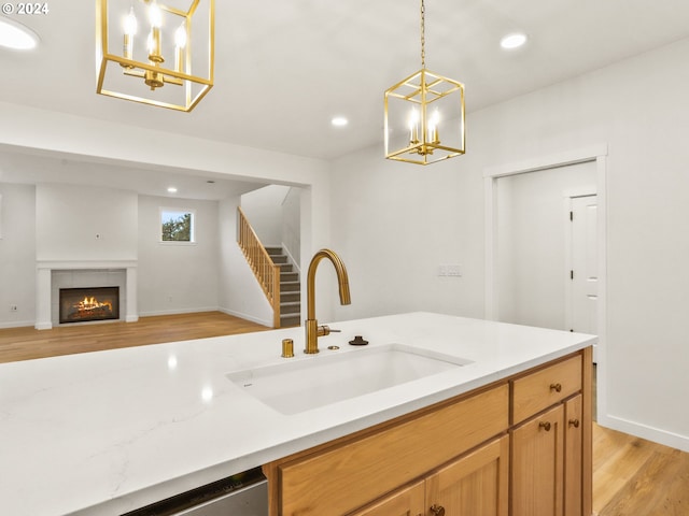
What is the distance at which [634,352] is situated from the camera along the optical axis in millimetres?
2652

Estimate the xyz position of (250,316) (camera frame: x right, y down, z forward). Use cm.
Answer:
(-183, 114, 759)

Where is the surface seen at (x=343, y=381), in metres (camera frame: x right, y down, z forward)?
(0.00, 0.44, 1.41)

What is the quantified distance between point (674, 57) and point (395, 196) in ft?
8.28

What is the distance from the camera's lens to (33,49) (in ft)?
8.38

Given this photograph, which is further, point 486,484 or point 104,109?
point 104,109

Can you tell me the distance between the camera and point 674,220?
8.14ft

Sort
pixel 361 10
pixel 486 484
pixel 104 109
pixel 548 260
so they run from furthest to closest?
pixel 548 260 > pixel 104 109 > pixel 361 10 > pixel 486 484

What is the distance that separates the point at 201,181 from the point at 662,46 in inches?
248

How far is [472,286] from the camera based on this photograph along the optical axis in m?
3.61

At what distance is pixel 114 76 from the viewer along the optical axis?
2.90 metres

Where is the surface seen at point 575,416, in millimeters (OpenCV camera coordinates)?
(927, 637, 1569)

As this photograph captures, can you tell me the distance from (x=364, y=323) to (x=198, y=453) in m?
1.38

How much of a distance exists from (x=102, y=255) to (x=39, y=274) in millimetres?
1022

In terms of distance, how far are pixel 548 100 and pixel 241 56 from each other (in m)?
2.37

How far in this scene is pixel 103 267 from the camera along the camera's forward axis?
24.4 feet

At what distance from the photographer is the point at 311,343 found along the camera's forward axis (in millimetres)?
1399

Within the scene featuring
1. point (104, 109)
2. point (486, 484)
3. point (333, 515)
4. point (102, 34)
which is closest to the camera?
point (333, 515)

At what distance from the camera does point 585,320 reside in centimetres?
451

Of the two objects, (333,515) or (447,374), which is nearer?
(333,515)

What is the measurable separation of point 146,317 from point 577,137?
8116 millimetres

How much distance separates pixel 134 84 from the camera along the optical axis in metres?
3.03

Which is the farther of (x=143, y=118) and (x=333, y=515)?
(x=143, y=118)
